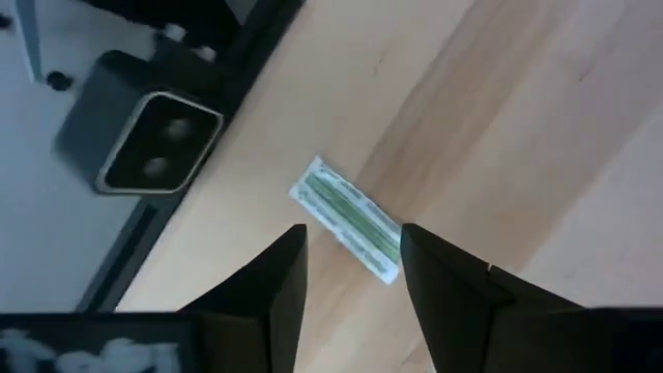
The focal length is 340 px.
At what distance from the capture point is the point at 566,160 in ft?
0.421

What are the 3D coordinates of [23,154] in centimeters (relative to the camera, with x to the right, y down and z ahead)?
(-17.7, -1.8, 19.2)

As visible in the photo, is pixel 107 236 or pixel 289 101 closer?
pixel 289 101

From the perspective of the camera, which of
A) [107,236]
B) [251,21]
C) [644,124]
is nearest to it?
[644,124]

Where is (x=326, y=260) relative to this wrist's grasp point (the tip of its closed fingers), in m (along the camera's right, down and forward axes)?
(-0.012, 0.015, 0.043)

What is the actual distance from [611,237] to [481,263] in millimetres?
88

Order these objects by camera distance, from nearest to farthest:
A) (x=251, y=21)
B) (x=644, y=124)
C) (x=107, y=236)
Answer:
(x=644, y=124) → (x=251, y=21) → (x=107, y=236)

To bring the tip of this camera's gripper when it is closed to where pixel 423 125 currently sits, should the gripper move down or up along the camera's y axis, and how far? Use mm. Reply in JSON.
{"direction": "up", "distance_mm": 44}

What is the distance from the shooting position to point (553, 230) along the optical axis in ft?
0.428

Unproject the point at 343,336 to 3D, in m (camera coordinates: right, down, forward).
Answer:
(0.006, 0.068, 0.153)

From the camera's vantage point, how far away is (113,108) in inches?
4.34

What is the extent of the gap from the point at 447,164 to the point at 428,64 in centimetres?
4.2

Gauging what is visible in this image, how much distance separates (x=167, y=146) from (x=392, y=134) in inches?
3.56

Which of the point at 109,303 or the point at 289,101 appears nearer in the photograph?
the point at 289,101

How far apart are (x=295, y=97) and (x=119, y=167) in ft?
0.248

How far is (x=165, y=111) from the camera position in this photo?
0.118m

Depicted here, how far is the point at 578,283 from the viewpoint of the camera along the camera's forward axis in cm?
12.9

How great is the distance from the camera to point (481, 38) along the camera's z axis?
0.439ft

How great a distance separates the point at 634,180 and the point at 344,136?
111 mm

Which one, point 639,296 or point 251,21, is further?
point 251,21

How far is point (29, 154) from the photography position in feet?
0.626

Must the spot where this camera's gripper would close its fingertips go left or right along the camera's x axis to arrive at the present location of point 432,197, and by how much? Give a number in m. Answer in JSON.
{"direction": "right", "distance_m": 0.032}

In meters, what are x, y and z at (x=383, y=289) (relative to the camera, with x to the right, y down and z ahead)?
(0.023, 0.045, 0.147)

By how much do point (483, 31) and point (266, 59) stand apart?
9.3 cm

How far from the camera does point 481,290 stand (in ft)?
0.210

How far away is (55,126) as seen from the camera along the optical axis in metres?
0.186

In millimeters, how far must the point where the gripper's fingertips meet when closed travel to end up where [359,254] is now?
40
